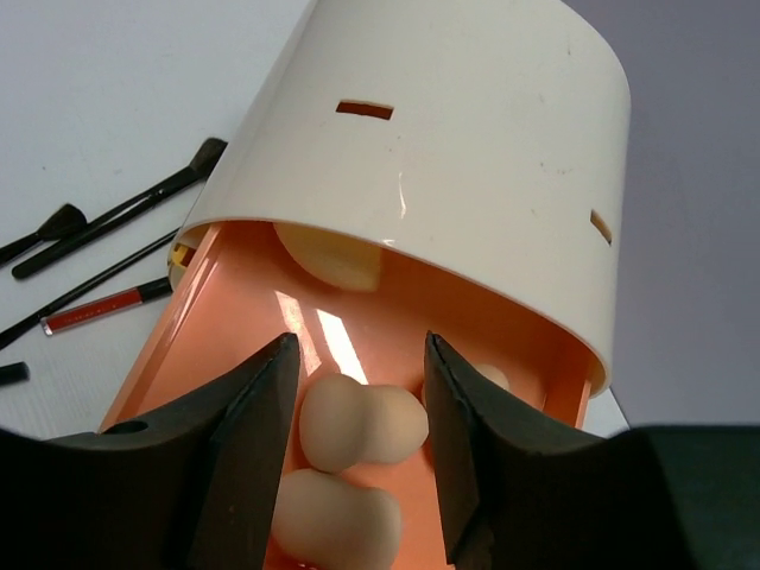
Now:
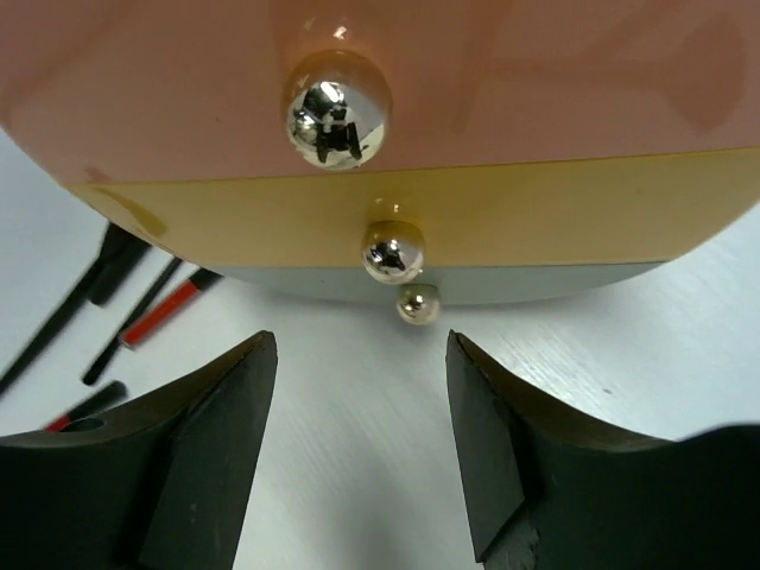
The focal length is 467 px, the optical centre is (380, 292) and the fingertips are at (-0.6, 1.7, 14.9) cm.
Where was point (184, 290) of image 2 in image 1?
[127, 296]
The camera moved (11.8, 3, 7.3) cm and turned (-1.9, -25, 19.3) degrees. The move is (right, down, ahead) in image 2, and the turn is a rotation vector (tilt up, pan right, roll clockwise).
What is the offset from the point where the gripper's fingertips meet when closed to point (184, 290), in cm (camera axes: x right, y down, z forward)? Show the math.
Same point in image 1: (127, 296)
Lens distortion: small
With the camera's turn undone = (127, 296) rotated by (1.9, 25, -19.3) degrees = (360, 323)
Parallax in x = 360 - 184 = 176 px
Pixels from centre = 360 - 380 = -20 px
Depth = (focal length * move right - pixels from centre * move ahead) / parallax = (467 * 11.8 - (-20) * 7.3) / 176 = (5510.6 - (-146)) / 176 = 5656.6 / 176 = 32.1 cm
Right of the camera = (x - centre x) * depth / focal length = (184 - 380) * 32.1 / 467 = -13.5 cm
Down from the camera = (y - centre y) * depth / focal length = (290 - 292) * 32.1 / 467 = -0.1 cm
Offset = (right, down, depth) - fingertips = (-13.5, -0.1, 32.1) - (-0.6, 1.7, 14.9) = (-12.9, -1.8, 17.2) cm
Would closing now pinch that exact spot? no
